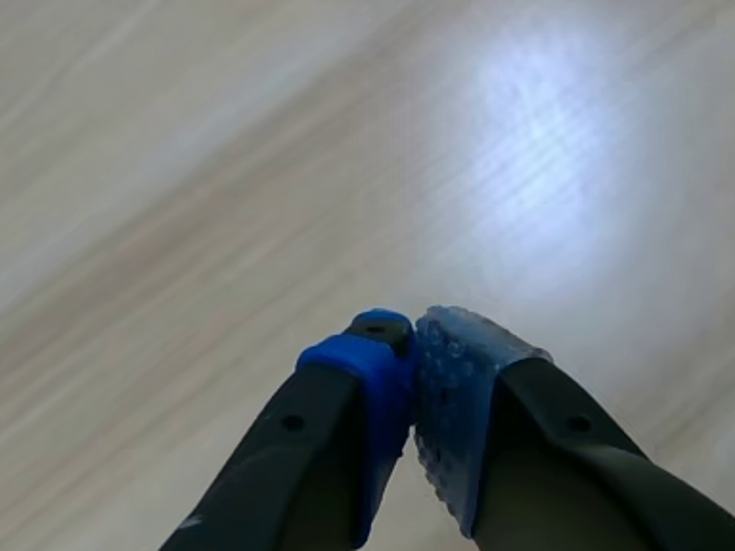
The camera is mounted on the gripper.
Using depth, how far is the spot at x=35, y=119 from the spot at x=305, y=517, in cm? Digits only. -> 25.1
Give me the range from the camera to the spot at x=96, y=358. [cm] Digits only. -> 23.2
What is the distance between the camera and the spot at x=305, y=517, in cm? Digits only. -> 8.4
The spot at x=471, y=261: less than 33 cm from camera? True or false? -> True
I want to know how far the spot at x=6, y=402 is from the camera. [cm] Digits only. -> 23.2
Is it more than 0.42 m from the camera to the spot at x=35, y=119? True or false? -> False
